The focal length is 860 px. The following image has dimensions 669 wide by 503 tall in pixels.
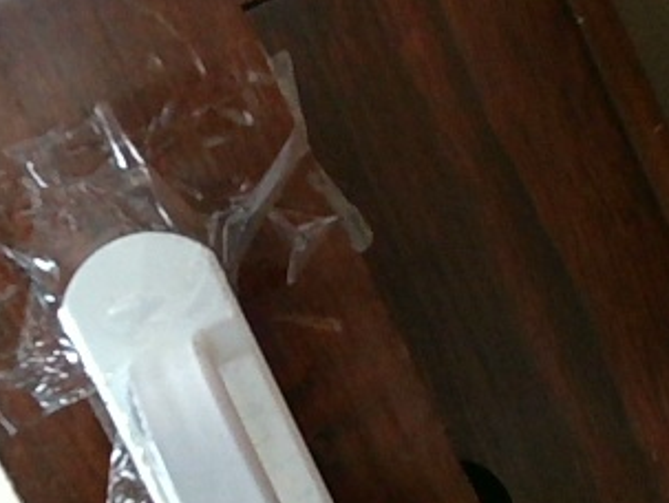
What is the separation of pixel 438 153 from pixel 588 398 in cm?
9.2

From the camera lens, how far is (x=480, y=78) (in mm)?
264

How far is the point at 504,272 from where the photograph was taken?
267mm

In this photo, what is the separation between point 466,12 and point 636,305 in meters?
0.107

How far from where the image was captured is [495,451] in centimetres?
26.6

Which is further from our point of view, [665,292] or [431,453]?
[665,292]

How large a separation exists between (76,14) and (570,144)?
15.5 cm

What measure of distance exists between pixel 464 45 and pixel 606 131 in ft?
0.171

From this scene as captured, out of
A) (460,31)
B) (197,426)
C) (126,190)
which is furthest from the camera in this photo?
(460,31)

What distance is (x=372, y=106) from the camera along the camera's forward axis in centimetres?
26.1

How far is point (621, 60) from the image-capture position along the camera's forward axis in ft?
0.875

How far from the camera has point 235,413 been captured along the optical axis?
0.137 metres

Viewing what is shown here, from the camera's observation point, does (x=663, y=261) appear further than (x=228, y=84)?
Yes

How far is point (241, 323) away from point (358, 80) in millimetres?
129

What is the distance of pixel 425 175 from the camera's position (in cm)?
26.3

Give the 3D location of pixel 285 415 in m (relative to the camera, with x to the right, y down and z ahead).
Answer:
(-0.008, 0.029, 0.151)

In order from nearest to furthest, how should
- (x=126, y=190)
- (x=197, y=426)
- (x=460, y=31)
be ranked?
(x=197, y=426) < (x=126, y=190) < (x=460, y=31)

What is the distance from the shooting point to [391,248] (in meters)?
0.262

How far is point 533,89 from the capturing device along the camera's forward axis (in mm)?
266

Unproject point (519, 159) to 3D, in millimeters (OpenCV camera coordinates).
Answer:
(58, -28, 266)

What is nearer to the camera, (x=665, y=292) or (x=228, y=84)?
(x=228, y=84)

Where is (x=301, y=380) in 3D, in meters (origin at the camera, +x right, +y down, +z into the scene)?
(-0.007, 0.028, 0.181)

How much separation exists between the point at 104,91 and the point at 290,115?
0.122 feet
